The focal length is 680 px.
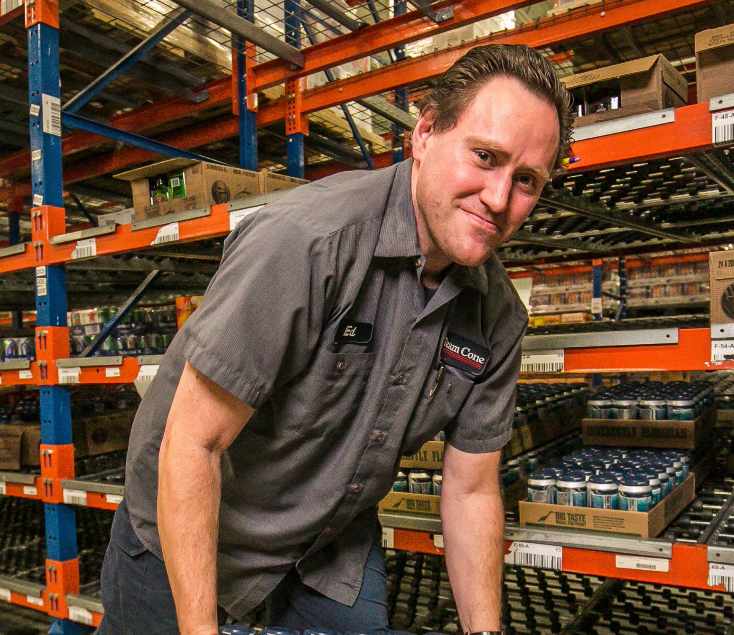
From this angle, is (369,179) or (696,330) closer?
(369,179)

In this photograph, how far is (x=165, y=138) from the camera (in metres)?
4.59

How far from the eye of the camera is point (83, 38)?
140 inches

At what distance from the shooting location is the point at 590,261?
19.5ft

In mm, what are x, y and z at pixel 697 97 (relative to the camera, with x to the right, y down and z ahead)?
(917, -610, 1984)

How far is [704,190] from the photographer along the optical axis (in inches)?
122

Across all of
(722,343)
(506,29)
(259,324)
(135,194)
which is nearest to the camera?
(259,324)

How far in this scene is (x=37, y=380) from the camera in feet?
10.1

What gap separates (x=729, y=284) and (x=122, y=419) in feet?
10.6

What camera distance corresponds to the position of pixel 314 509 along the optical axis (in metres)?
1.40

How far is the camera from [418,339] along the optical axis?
1.43 m

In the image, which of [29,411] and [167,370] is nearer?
[167,370]

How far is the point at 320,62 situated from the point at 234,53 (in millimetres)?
498

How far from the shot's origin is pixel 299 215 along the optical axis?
1255mm

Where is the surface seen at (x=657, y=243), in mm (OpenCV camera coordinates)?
(2050, -517, 4969)

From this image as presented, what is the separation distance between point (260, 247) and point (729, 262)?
4.55ft

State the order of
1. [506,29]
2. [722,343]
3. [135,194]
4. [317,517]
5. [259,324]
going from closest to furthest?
[259,324] → [317,517] → [722,343] → [135,194] → [506,29]

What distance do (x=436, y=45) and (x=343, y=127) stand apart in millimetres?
992

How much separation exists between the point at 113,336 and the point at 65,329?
72cm

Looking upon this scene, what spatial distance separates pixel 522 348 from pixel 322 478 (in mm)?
1044

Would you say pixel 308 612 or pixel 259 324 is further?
pixel 308 612

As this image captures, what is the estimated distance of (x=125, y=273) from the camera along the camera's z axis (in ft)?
13.7

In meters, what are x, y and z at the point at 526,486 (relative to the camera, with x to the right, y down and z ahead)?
(0.53, 0.57, 2.28)
